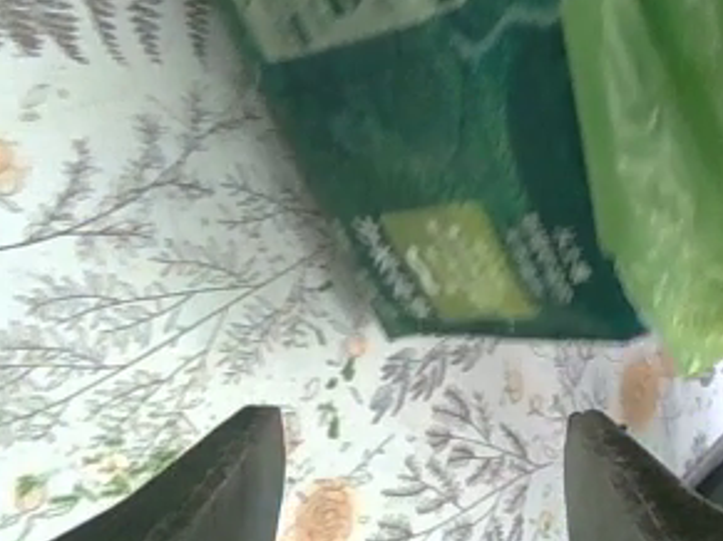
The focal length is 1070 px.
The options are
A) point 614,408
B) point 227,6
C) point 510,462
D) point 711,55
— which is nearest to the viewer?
point 711,55

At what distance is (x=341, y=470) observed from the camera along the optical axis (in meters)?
0.387

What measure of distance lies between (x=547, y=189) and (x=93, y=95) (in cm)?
13.3

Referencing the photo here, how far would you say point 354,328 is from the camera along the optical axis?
0.391 m

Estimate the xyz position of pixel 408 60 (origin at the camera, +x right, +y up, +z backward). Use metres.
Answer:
(0.014, 0.058, -0.298)

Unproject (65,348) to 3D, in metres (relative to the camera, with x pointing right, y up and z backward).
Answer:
(-0.083, -0.022, -0.309)

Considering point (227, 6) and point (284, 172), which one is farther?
point (284, 172)

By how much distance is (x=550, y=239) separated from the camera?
0.988 feet

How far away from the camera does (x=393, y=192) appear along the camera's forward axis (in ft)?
1.084

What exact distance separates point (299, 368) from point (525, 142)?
127 mm

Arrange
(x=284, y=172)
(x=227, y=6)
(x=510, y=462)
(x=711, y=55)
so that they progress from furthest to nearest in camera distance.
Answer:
1. (x=510, y=462)
2. (x=284, y=172)
3. (x=227, y=6)
4. (x=711, y=55)

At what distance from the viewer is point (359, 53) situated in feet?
1.009

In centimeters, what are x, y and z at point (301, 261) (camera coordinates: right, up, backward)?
(-2.0, 0.3, -37.3)

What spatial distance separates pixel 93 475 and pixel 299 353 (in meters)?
0.086

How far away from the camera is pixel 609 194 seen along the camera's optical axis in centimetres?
27.8

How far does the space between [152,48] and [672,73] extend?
0.514 feet

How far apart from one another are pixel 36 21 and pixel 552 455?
0.295 meters

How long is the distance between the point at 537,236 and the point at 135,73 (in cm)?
12.9

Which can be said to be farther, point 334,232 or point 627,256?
point 334,232

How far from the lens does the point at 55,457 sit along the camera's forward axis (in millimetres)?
306

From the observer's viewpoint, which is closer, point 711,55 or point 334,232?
point 711,55

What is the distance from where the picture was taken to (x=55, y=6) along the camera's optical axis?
0.307 m

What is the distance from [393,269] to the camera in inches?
13.81
